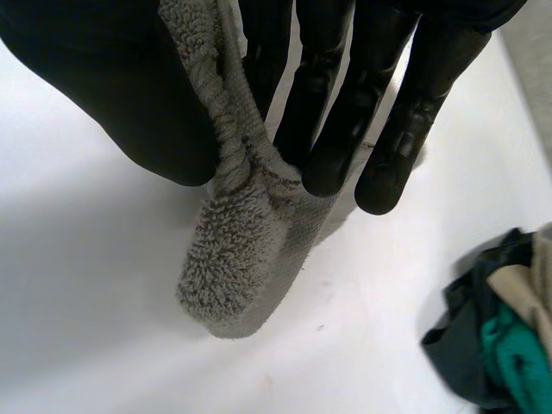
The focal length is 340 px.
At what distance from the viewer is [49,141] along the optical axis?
193mm

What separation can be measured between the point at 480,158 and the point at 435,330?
269mm

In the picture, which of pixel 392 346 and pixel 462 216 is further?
pixel 462 216

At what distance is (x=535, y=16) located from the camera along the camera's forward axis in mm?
583

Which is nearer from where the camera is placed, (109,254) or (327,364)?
(109,254)

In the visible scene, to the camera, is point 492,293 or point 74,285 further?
point 492,293

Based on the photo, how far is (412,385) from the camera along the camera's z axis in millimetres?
299

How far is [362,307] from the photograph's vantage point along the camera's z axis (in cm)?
29.0

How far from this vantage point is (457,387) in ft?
0.999

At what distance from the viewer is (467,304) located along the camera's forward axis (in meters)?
0.327

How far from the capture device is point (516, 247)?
0.371 m

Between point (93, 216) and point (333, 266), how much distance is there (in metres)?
0.183

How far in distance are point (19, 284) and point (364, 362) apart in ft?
0.807

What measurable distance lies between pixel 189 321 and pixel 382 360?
0.574ft

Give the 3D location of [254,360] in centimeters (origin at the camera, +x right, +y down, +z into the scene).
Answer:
(-1.3, 10.5, 22.7)

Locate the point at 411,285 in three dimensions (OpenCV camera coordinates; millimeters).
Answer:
(135, 79, 330)

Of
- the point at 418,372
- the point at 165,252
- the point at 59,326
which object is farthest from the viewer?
the point at 418,372

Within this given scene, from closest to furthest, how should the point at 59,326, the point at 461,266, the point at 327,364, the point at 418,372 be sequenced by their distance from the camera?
the point at 59,326
the point at 327,364
the point at 418,372
the point at 461,266

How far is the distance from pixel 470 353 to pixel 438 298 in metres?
0.057

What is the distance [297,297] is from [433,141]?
0.907 feet

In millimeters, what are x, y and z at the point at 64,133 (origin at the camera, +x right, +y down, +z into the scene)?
(-123, -42, 199)

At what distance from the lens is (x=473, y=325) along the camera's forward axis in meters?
0.316

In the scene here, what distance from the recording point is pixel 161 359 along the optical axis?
197 mm
